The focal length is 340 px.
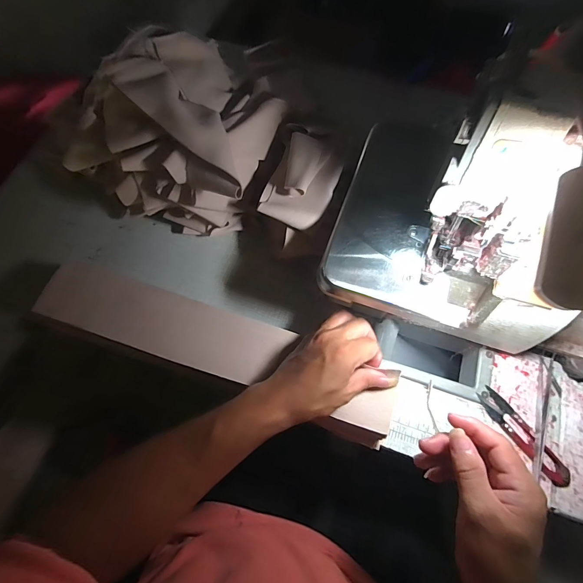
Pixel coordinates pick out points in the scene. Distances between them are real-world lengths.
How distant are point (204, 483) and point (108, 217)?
1.136 feet

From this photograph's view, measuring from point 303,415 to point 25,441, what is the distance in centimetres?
48.0

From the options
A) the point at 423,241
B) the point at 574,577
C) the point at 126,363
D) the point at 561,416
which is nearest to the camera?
the point at 423,241

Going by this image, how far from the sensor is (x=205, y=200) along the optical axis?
0.369 metres

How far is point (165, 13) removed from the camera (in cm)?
111.0

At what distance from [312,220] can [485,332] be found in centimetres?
20.8

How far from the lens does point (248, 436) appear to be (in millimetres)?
286

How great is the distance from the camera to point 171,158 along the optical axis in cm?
34.2

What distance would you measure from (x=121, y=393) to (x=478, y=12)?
271.9 centimetres

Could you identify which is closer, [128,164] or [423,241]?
[423,241]

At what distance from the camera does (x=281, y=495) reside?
481mm

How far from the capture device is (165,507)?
0.915ft

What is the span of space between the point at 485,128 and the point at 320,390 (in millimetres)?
226

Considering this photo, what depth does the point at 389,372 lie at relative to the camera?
328 mm

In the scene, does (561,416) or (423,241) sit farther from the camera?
(561,416)

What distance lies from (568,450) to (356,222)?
12.30 inches

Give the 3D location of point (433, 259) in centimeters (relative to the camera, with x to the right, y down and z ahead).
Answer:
(12.7, -2.9, 29.8)

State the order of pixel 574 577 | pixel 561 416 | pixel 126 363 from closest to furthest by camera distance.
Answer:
pixel 561 416 < pixel 574 577 < pixel 126 363

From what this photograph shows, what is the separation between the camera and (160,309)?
0.387 meters

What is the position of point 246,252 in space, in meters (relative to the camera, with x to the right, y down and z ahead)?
(-0.057, -0.051, 0.437)

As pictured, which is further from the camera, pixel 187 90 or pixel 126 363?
pixel 126 363

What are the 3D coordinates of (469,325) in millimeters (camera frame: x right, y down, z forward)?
(177, 33, 334)

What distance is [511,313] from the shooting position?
0.988 feet
